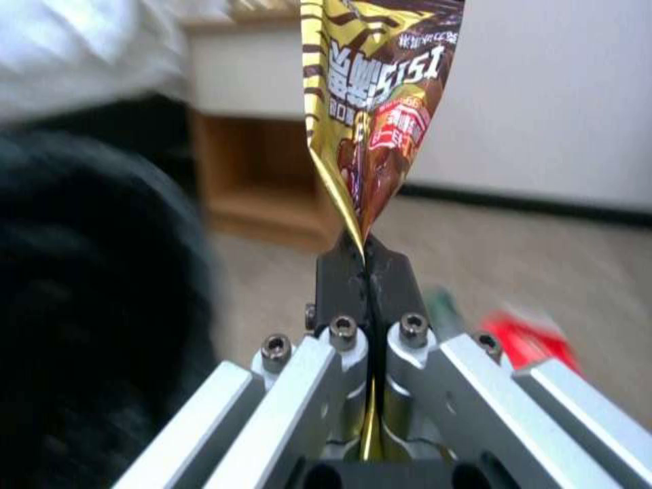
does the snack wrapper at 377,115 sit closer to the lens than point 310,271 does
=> yes
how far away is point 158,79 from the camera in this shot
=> Roughly 81 cm from the viewpoint.
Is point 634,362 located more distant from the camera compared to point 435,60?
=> yes
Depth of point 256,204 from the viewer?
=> That's 95 cm.
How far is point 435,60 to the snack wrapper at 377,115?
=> They're about 3 cm apart.
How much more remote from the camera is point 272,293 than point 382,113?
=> Point 272,293 is 61 cm farther back.
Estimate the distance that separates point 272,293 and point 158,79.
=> Looks like 49 cm.
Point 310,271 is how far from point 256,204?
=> The distance is about 25 cm.
